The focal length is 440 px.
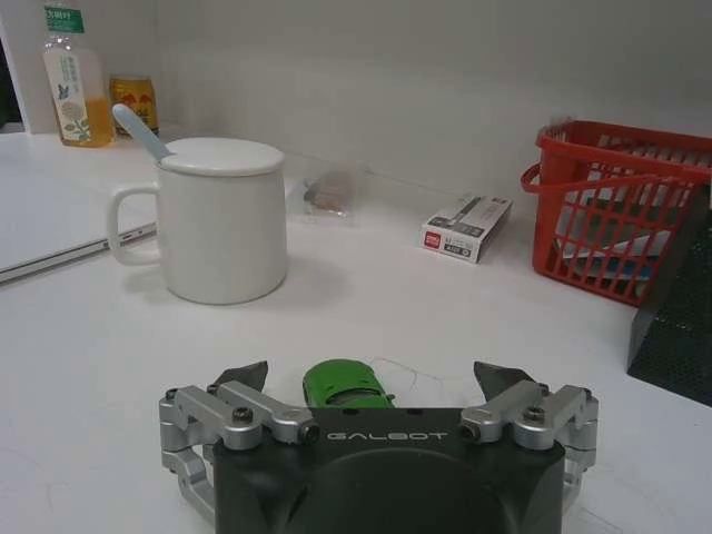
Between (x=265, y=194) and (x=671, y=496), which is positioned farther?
(x=265, y=194)

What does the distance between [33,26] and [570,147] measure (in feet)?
2.43

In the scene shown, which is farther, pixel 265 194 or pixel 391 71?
pixel 391 71

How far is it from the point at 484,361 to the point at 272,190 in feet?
0.57

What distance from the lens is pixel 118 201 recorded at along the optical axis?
26.8 centimetres

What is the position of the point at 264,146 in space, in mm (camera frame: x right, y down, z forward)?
(-62, -90, 314)

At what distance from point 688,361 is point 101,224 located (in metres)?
0.44

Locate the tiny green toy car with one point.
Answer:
(346,384)

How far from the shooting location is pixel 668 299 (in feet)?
0.80

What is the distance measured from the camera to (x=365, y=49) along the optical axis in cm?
57.1

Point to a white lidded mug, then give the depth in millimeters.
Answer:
(221, 217), 272 millimeters

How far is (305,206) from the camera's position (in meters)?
0.46

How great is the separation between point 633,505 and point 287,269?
0.859 ft

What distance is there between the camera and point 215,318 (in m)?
0.29

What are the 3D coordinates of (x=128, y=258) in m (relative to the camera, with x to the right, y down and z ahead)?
(-0.146, -0.008, 0.286)

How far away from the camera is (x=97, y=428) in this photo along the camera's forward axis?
0.20 m

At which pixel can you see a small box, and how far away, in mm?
[466, 227], 411 mm

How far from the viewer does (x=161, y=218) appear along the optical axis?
0.28 metres

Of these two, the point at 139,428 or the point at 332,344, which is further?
the point at 332,344

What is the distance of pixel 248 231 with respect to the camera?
0.28 metres

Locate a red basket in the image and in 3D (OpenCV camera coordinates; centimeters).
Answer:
(623, 213), at (19.9, -4.2, 31.5)
